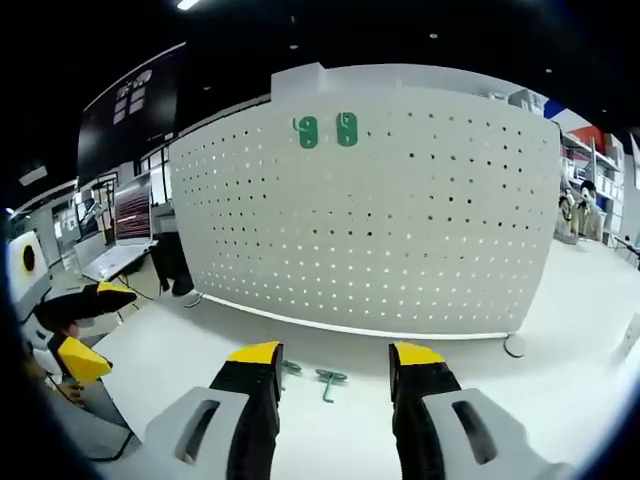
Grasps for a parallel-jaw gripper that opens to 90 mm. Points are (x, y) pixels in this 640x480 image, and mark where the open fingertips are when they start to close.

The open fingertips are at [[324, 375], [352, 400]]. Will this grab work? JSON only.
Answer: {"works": false, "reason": "finger_hits_object"}

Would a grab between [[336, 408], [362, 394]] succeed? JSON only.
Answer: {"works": false, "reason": "misses"}

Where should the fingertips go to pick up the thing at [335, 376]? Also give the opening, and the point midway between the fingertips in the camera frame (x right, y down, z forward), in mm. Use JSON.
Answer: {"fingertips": [[313, 372], [349, 385]], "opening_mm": 54, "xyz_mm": [-2, 182, 250]}

